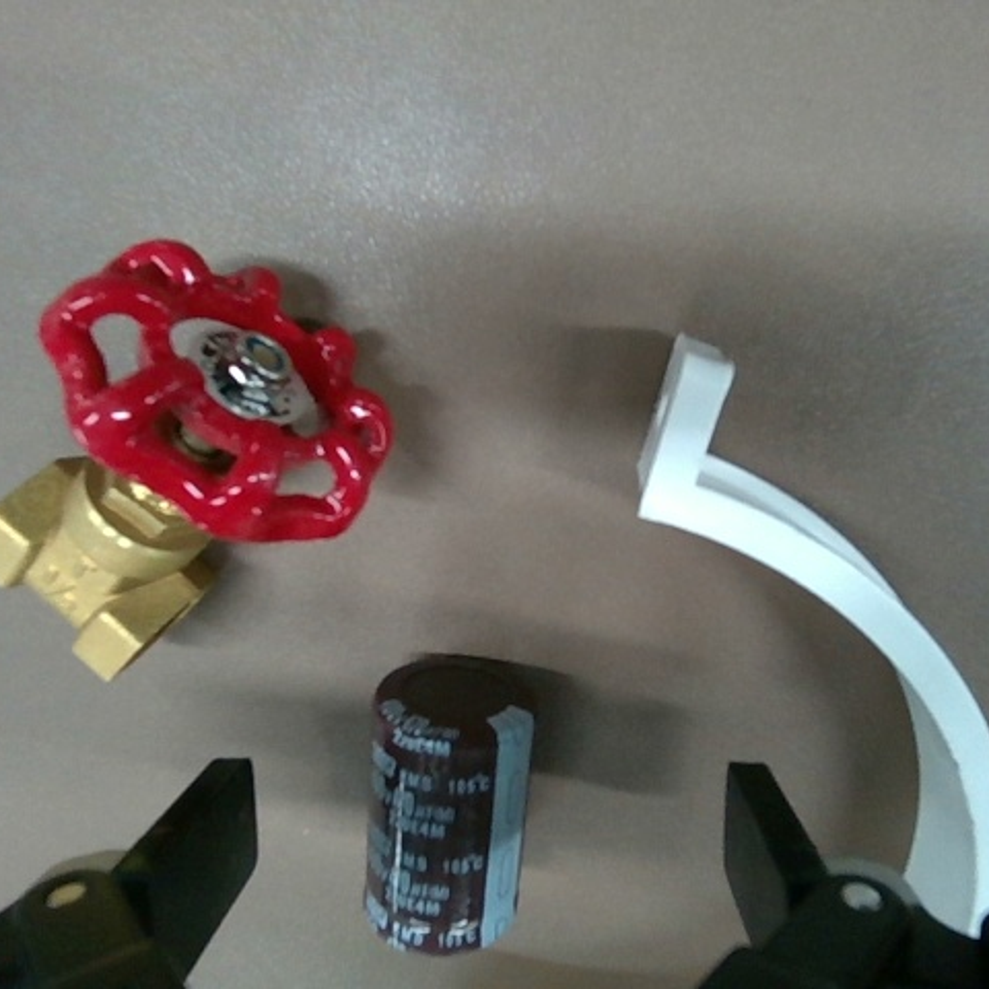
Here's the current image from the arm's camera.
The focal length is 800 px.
Of the dark electrolytic capacitor and the white curved bracket, the object farther from the gripper's fingertips is the white curved bracket.
The sideways direction that takes the gripper away from the red-handled brass valve is right.
best vertical move in the frame to get closer to the red-handled brass valve: up
